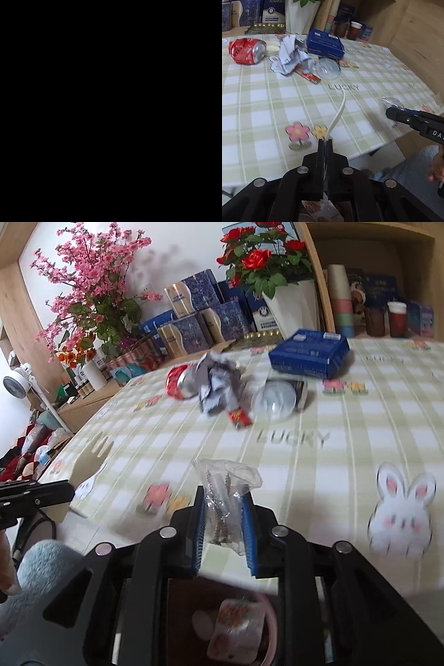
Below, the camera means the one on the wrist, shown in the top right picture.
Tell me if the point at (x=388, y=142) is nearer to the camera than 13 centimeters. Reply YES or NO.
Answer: NO
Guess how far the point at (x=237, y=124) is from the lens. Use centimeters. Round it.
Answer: about 20 centimeters
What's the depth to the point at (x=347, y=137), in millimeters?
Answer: about 258 millimeters
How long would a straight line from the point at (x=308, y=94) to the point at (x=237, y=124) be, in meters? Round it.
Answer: about 0.16 meters
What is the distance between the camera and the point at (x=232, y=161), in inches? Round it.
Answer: about 6 inches
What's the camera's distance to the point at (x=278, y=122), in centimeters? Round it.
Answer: about 23 centimeters
